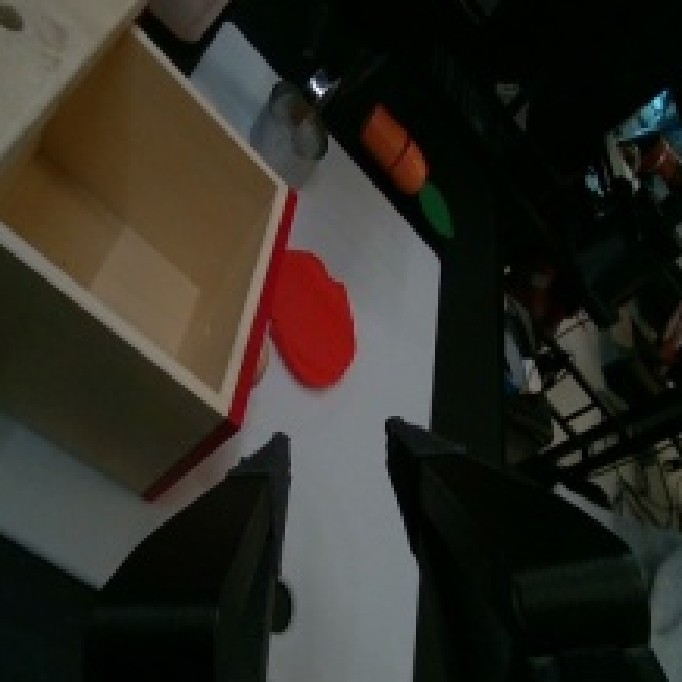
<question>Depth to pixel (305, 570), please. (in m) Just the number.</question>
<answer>0.313</answer>
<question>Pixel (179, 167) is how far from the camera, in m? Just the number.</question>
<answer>0.282</answer>
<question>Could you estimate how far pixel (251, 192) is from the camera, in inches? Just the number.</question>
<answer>11.1</answer>
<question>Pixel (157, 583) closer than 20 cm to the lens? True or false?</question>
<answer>true</answer>
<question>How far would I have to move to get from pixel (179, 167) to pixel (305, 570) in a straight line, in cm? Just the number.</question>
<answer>20.2</answer>
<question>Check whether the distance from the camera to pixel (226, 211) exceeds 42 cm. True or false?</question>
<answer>false</answer>
